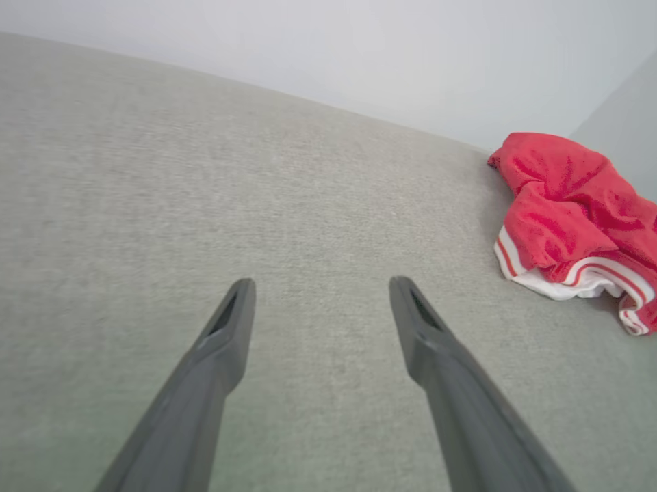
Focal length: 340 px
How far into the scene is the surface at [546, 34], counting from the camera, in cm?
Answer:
Around 50 centimetres
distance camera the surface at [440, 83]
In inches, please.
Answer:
Around 21 inches
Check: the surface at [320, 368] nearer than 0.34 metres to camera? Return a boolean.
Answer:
True
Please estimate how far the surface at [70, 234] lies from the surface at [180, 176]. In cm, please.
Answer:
Around 7 centimetres
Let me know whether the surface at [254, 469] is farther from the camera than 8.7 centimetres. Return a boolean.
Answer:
True
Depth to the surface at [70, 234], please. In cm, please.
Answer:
Around 17 centimetres
